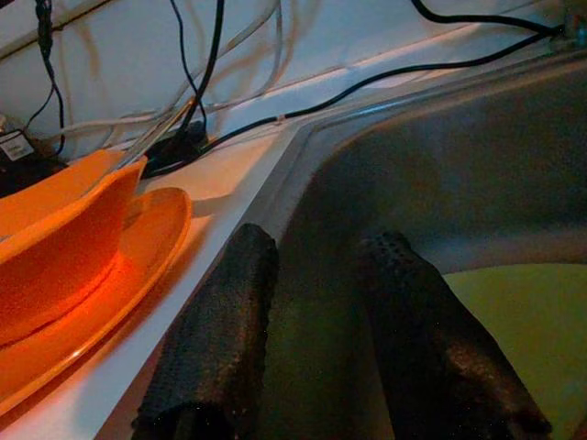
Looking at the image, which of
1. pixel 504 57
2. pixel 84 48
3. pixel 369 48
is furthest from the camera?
pixel 84 48

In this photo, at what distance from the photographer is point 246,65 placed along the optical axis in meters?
0.45

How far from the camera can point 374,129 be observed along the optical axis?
0.30m

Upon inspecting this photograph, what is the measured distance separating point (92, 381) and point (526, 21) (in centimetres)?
42.8

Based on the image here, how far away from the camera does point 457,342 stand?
61 mm

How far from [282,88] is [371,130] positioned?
0.18m

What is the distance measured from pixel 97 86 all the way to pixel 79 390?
48.2 centimetres

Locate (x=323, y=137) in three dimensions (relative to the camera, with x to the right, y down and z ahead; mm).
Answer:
(25, -67, 320)

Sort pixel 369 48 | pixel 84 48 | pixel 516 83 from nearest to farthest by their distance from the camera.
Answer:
1. pixel 516 83
2. pixel 369 48
3. pixel 84 48

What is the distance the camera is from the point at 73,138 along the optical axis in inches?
21.95

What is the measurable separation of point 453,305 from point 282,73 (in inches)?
16.57

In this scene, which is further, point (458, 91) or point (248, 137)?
point (248, 137)

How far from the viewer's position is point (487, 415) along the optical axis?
54 mm

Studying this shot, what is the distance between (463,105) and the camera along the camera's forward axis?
0.933 feet

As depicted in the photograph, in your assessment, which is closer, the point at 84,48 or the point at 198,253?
the point at 198,253

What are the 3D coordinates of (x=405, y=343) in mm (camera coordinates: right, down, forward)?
(21, 25, 70)

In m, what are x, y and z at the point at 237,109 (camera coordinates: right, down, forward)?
(-0.074, -0.135, 0.470)

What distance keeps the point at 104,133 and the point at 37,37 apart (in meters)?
0.14

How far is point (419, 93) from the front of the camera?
32.8cm

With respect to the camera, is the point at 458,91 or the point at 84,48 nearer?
the point at 458,91

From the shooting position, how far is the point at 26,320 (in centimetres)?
17.6

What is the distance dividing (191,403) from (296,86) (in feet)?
1.39

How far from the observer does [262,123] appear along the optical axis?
455 mm
